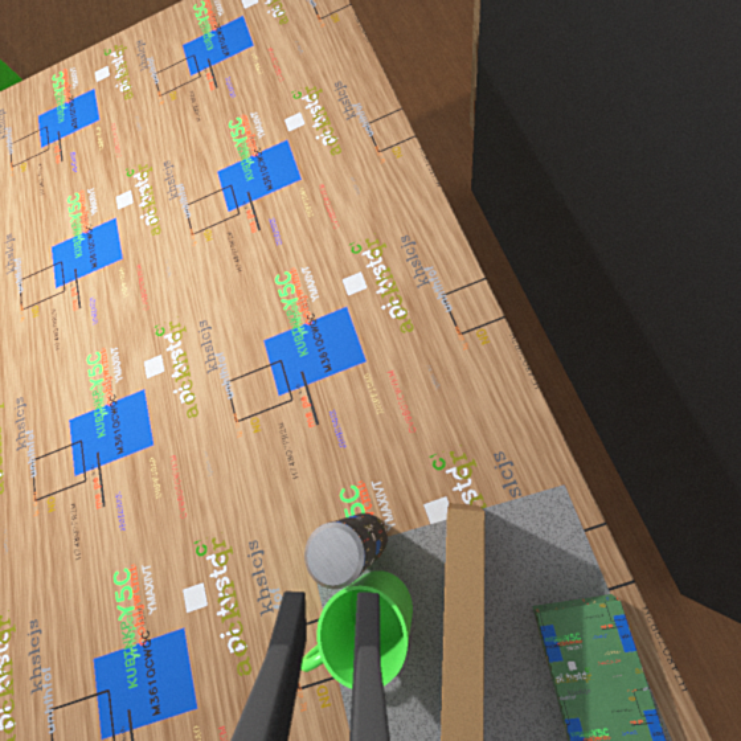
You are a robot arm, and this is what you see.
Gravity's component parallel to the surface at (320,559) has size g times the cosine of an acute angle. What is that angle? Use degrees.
90

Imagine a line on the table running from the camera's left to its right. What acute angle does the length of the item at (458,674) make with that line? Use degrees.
86

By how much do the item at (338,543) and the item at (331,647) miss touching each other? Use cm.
0.6

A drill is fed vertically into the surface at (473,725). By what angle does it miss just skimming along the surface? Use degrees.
90

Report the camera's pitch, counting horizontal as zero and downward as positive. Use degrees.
71

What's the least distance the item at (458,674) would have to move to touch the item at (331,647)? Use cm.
3.1

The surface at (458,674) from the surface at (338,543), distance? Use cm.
13.7

